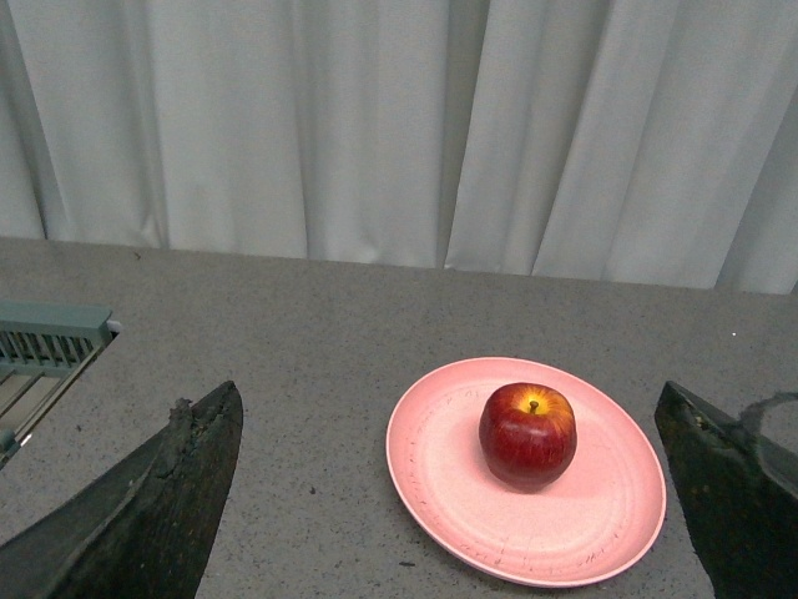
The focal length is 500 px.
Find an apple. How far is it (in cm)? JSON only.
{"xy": [528, 433], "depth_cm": 37.2}
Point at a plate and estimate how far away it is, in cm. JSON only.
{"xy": [438, 462], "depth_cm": 42.5}
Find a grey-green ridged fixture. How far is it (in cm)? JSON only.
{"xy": [44, 343], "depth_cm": 59.3}
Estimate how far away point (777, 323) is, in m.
0.658
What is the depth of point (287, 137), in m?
0.642
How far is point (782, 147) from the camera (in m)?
0.627
